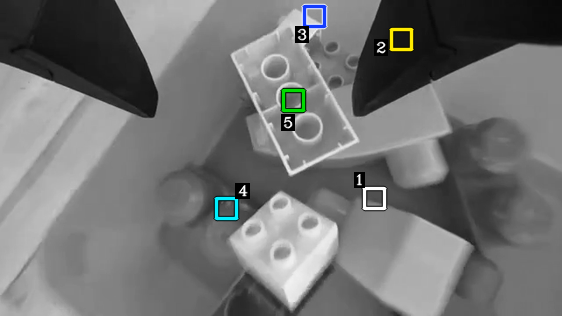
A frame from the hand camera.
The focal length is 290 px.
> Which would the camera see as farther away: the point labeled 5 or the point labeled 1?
The point labeled 1.
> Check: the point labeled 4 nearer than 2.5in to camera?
No.
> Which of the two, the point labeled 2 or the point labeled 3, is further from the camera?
The point labeled 3.
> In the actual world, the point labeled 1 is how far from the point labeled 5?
About 3.1in.
